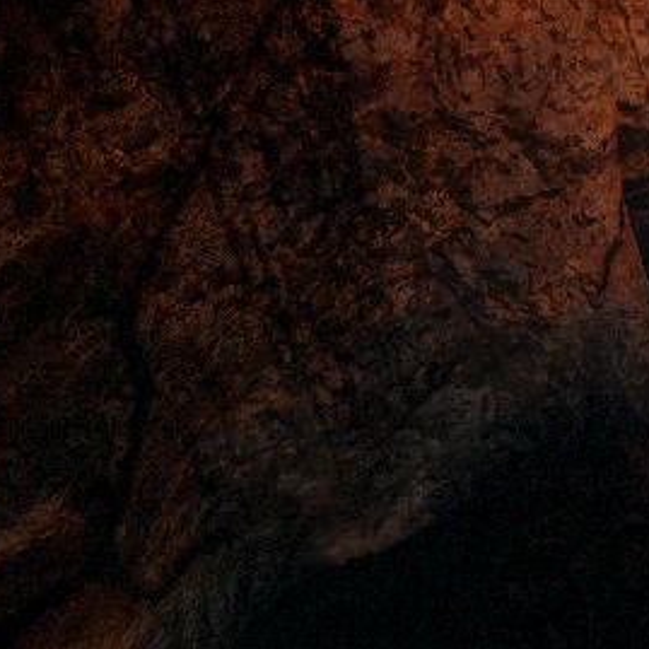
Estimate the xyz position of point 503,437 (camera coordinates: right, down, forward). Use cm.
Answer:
(97, 61, 413)

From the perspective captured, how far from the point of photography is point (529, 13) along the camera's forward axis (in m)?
3.34

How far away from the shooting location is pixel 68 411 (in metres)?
2.35

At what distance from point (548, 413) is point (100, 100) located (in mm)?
2880

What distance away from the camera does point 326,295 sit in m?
3.30

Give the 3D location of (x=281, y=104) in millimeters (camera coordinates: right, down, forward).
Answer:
(-146, -783, 2738)

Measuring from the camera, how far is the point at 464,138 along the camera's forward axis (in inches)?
133

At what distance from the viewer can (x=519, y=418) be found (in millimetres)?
4118

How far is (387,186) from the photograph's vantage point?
10.6ft

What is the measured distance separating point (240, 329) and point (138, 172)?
0.82m

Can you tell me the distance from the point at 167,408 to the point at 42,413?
0.66m

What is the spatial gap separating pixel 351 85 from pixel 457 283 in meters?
1.23

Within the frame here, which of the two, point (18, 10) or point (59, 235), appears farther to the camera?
point (59, 235)

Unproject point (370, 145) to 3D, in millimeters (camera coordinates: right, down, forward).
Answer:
(190, -716, 3047)

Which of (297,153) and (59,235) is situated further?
(297,153)

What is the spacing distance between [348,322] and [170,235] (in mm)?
1074

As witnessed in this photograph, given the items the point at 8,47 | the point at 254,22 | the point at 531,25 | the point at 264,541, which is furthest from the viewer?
the point at 264,541

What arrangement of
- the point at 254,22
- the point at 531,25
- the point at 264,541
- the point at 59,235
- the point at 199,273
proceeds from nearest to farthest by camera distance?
the point at 59,235, the point at 254,22, the point at 199,273, the point at 531,25, the point at 264,541

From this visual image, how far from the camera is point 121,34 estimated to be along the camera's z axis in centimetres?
221

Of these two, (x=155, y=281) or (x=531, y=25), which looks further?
(x=531, y=25)

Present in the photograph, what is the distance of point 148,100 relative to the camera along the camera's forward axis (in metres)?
2.35

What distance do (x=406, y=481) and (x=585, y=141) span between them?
1961 millimetres

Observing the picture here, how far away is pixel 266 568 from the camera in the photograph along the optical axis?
386cm
